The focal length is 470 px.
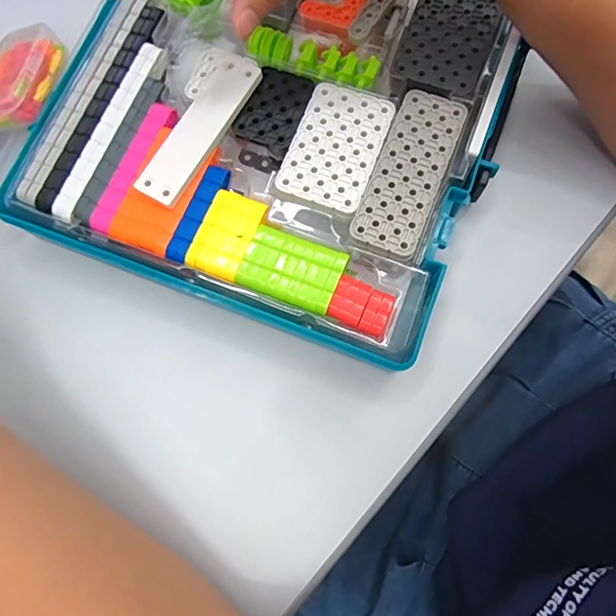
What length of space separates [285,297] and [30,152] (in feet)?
0.579

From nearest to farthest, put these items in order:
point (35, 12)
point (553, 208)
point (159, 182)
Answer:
point (159, 182) → point (553, 208) → point (35, 12)

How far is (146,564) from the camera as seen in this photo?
231 millimetres

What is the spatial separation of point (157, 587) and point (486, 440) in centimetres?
29.0

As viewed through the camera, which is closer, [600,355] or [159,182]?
[159,182]

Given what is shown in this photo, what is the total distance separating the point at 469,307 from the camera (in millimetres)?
291

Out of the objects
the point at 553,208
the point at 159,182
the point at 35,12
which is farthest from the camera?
the point at 35,12

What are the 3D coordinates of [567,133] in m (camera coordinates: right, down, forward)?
(0.173, -0.116, 0.315)

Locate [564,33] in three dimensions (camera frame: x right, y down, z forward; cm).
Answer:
(13.2, -14.2, 24.4)

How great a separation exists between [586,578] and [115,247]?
285mm

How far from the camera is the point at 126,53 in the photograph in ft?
0.965

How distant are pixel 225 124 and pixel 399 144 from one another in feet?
0.338

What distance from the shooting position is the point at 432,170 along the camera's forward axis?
27.1 cm

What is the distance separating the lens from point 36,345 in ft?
0.978

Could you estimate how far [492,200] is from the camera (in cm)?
30.3

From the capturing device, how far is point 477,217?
302 mm

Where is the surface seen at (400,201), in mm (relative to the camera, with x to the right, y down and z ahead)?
(52, -60, 268)

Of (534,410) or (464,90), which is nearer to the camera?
(464,90)

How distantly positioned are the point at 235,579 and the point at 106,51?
1.055 feet

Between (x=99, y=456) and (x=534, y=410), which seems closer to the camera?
(x=99, y=456)

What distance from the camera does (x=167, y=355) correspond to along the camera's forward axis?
29.7cm

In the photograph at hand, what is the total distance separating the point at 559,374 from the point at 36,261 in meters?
0.420

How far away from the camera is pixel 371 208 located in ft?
0.878
